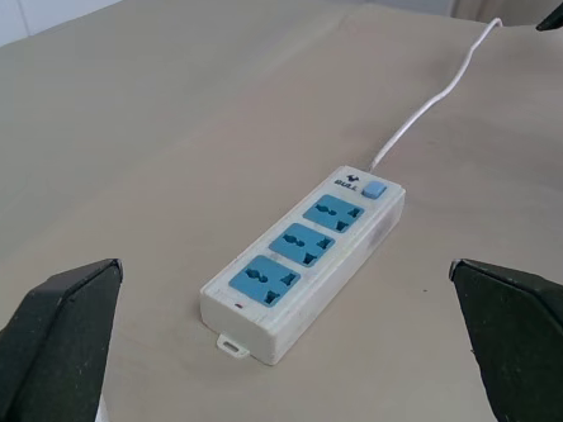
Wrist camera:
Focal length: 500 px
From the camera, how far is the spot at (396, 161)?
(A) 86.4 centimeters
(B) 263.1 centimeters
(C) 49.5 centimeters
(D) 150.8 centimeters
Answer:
C
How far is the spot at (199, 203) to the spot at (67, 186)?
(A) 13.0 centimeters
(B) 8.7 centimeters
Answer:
A
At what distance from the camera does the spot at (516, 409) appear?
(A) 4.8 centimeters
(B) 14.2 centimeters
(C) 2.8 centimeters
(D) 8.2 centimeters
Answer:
D
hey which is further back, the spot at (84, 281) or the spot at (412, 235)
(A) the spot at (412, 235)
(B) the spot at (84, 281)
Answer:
A
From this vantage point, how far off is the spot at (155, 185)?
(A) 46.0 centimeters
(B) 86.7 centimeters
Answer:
A
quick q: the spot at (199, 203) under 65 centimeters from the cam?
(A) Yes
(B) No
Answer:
A
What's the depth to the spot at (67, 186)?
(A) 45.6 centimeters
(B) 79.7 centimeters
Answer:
A
